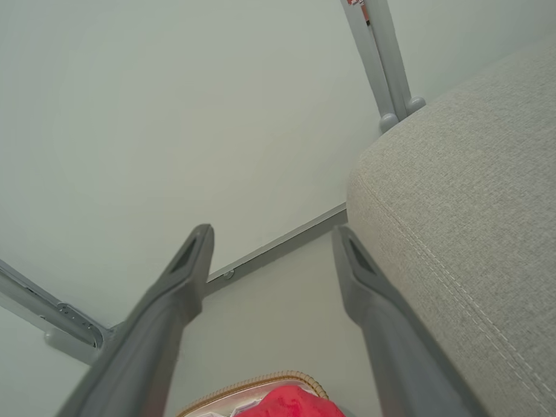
> Tell me the distance between the camera and the seat seen at (528, 192). Report lengths in cm. No need to be exact. Say it as you would aloud.
Twenty-three centimetres
> quick check: the clothing seen at (292, 411) or the spot at pixel (158, 48) closer to cam?
The clothing seen at (292, 411)
> Looking at this photo, would you say the spot at pixel (74, 368) is nearer to the camera than the spot at pixel (497, 231)? Answer yes or no.
No
> Please determine how far apart the seat seen at (528, 192) and the spot at pixel (449, 43) are. Report lengths in cm. No need to be exact. Say it as you would aloud.
Fifty-four centimetres
